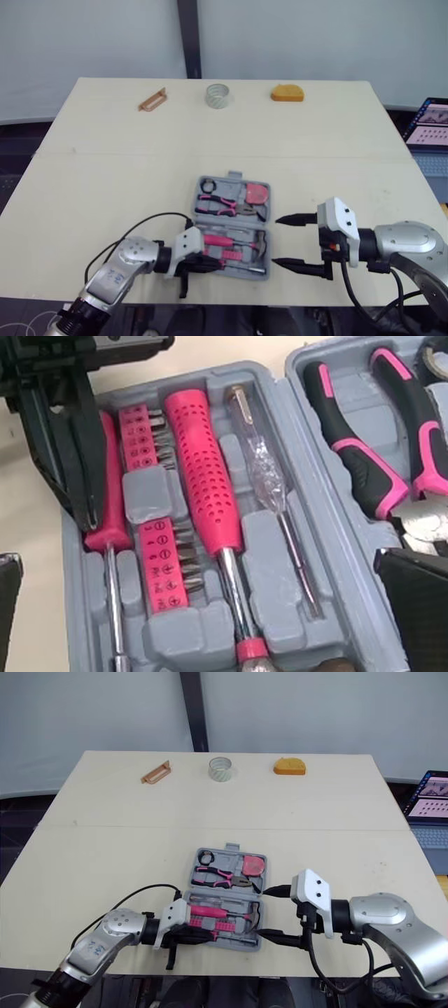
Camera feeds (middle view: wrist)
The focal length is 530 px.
Input: What is the distance between the pink-handled hammer at pixel (253,664) and pixel (416,427), measured point to point, in mm?
Output: 139 mm.
Input: Work out how far the pink screwdriver at pixel (107,510) is from the camera's viewpoint. (Unit: mm)
Output: 241 mm.
Input: Which is further off, pixel (416,427) or the pink-handled hammer at pixel (253,664)?
Output: Pixel (416,427).
Input: Work out whether pixel (117,552) or pixel (5,601) is the more distant one.
Output: Pixel (117,552).
Input: I'd like the distance from the camera to pixel (105,470). (Unit: mm)
Output: 236 mm.
